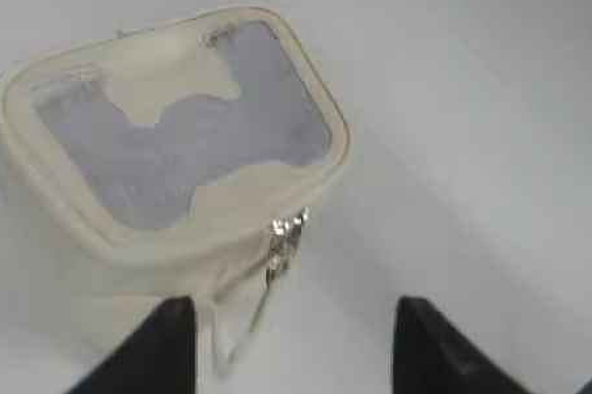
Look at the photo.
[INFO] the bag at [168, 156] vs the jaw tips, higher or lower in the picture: higher
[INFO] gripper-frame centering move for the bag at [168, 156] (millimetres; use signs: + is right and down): -61, 38
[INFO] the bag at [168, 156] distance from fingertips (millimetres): 220
